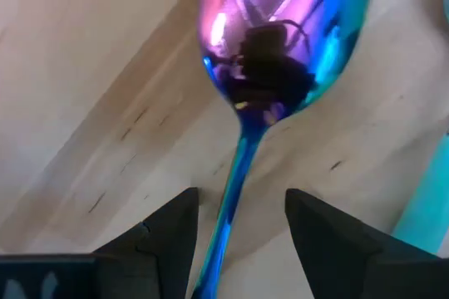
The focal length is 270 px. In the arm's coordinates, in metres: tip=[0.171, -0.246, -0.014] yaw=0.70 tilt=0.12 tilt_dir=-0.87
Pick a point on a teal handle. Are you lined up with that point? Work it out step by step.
Teal handle: at (422, 225)
Where the gripper would land: (244, 198)
Gap right in the image: about 0.066 m
Gap up in the image: about -0.003 m
Image right, in the arm's axes = (cos(yaw), sin(yaw)) = (cos(0.70), sin(0.70)) = (0.765, 0.644)
Image up, in the arm's axes = (-sin(yaw), cos(yaw)) = (-0.644, 0.765)
Move = gap right * image right + gap up * image up = 0.066 * (0.765, 0.644) + (-0.003) * (-0.644, 0.765) = (0.052, 0.040) m
Goal = tip + move = (0.171, -0.246) + (0.052, 0.040) = (0.223, -0.206) m
Length of the move = sqrt(0.052^2 + 0.040^2) = 0.066 m
Lined up (within 0.02 m)? 0.066 >= 0.02, so no
